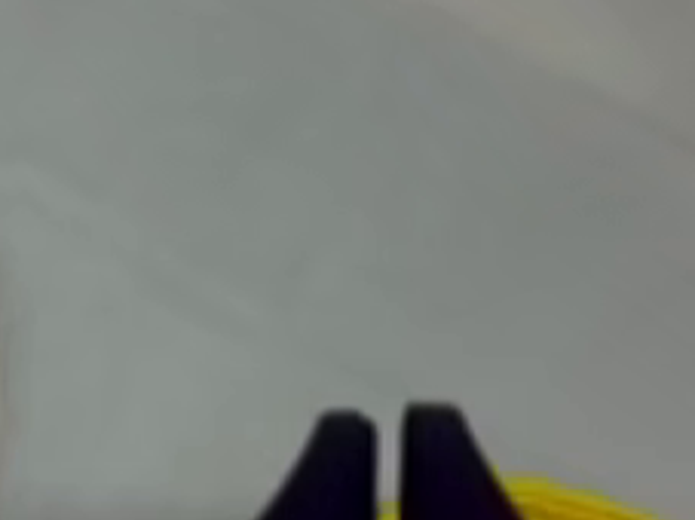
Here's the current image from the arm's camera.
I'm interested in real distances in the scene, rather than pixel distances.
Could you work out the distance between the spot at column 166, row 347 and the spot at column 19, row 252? Straight-line distance, the spot at column 166, row 347 to the spot at column 19, row 252: 7.7 centimeters.
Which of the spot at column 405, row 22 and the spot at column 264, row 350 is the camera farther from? Between the spot at column 264, row 350 and the spot at column 405, row 22, the one that lies farther from the camera is the spot at column 405, row 22.
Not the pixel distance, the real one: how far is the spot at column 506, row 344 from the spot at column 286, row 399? Straight-line distance, the spot at column 506, row 344 to the spot at column 286, row 399: 10.4 centimeters.
